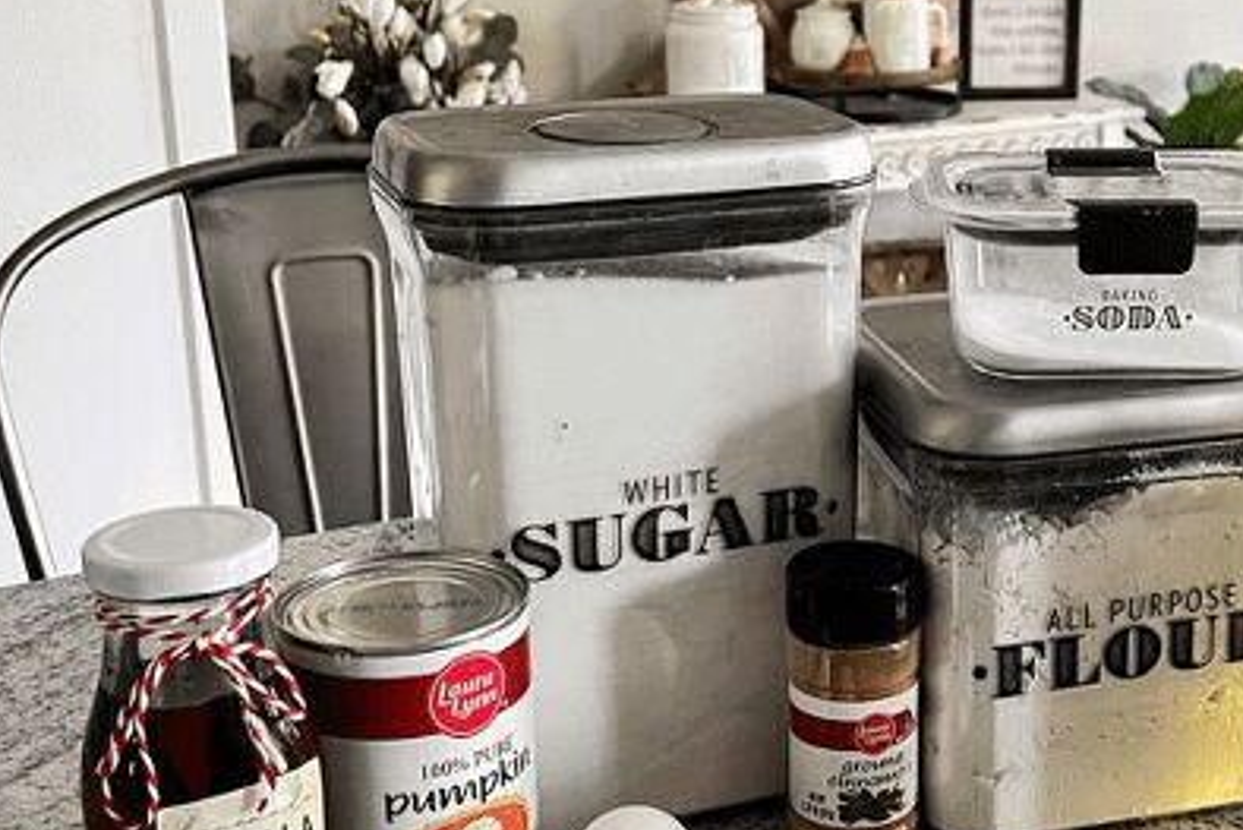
Which sits in front relative to the camera, the vanilla extract bottle at (203, 796) or the clear plastic lid at (1118, 184)? Answer: The vanilla extract bottle.
Determine whether the metal canister lid at (613, 153) is positioned at a distance of less than 0.65 m from the camera. Answer: No.
Compute the depth of the spot at pixel (421, 787) in camera coordinates. Answer: 0.796 m.
From the camera, how far is the canned pumpkin at (414, 727)? Answer: 0.789 m.
Tell me the distance between the camera and the spot at pixel (575, 598). Answer: 0.862 m.
How far away does the spot at pixel (1216, 815) sit from the point where this was shot? Answer: 0.924 m.
I'd like the distance from the camera to the spot at pixel (1115, 692). Answer: 0.887 m.
